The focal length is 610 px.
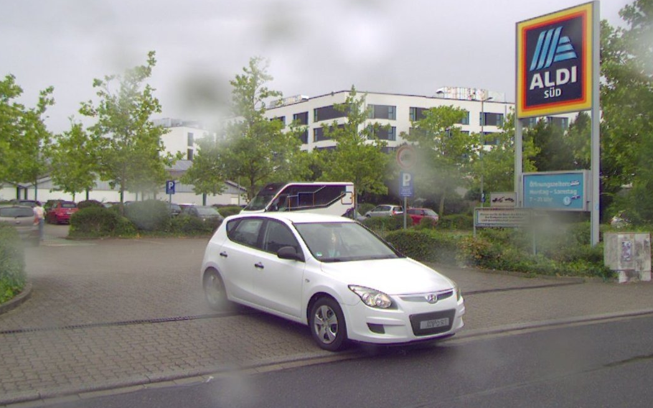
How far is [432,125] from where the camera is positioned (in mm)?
40031

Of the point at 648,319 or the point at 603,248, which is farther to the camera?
the point at 603,248

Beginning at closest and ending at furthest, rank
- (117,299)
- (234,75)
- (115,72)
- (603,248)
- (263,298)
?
(263,298) → (117,299) → (603,248) → (115,72) → (234,75)

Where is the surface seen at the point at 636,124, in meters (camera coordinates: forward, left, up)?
(23.43, -11.13, 2.76)

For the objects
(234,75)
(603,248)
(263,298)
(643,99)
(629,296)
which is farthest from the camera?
(234,75)

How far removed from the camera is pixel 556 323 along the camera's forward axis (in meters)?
8.86

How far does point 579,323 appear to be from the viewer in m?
8.70

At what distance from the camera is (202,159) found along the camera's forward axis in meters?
31.8

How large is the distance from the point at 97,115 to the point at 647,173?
21.4 m

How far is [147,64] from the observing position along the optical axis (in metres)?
28.3

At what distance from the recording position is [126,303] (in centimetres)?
861

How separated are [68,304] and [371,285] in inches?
175

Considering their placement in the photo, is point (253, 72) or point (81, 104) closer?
point (81, 104)

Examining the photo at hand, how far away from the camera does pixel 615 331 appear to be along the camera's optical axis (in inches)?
319

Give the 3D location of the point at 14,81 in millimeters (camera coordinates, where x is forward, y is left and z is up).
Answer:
(25011, 13368, 5042)

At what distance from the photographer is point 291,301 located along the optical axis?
24.6ft

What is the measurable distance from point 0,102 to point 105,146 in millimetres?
4649

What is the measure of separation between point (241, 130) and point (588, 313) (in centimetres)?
2741

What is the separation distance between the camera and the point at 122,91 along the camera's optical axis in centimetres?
2757

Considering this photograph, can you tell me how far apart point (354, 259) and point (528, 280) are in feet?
21.7

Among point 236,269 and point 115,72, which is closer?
point 236,269

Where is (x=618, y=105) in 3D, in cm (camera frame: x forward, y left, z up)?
(2323, -1041, 343)

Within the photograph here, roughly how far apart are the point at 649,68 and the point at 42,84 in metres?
36.1
